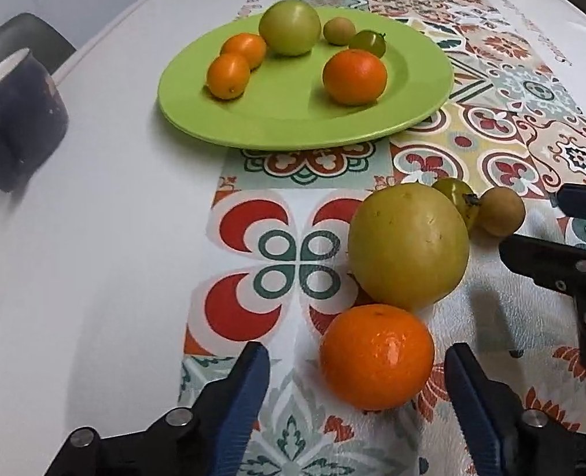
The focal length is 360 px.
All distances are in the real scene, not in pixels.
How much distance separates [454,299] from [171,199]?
0.526 ft

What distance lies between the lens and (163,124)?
242 millimetres

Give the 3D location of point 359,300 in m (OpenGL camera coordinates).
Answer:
(0.029, -0.028, -0.153)

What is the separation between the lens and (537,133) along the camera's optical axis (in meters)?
0.21

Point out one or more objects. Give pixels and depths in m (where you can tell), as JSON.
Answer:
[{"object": "small brown fruit", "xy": [501, 211], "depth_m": 0.149}, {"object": "dark blue mug", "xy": [14, 114]}, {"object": "big green fruit", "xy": [290, 26], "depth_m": 0.239}, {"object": "small green tomato", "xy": [456, 195]}, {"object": "large yellow-green fruit", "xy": [408, 247], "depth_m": 0.119}, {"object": "green plate", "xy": [268, 120], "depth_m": 0.212}]

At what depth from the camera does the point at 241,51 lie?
0.785 feet

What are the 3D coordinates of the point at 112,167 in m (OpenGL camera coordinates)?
(-0.127, 0.049, -0.223)

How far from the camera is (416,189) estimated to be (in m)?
0.13

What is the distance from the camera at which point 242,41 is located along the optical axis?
0.785 feet

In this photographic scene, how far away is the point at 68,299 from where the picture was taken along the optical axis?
0.553 ft

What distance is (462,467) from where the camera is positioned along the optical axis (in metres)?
0.11

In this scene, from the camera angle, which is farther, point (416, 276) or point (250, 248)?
point (250, 248)

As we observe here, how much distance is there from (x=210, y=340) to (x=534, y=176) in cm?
21.0

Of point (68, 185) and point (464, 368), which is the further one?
point (68, 185)

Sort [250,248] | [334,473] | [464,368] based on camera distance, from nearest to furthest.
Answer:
[464,368]
[334,473]
[250,248]

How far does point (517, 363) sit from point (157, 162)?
233 millimetres

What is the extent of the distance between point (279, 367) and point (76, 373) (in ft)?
0.34

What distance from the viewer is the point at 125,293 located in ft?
0.55
